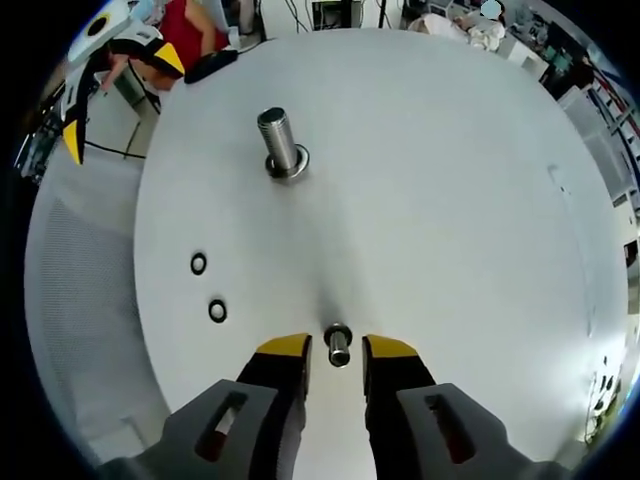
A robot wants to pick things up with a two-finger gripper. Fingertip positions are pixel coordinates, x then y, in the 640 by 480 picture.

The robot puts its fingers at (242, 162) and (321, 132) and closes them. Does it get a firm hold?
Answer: Yes

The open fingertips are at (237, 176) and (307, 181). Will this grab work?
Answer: No

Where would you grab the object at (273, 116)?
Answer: [[255, 156], [308, 137]]

